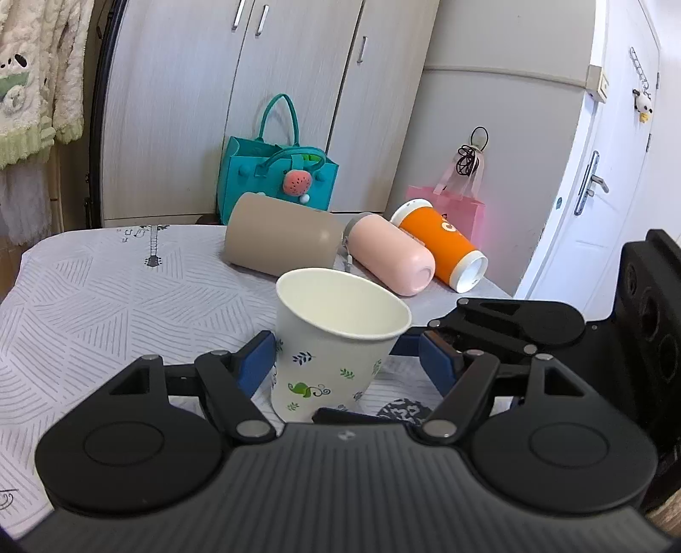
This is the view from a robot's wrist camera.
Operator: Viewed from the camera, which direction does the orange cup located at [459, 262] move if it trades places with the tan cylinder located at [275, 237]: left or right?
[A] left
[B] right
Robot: [A] left
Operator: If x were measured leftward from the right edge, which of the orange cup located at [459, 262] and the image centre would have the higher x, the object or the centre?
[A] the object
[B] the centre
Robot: [B] the centre
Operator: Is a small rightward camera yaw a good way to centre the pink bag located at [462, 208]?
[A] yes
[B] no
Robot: [A] yes
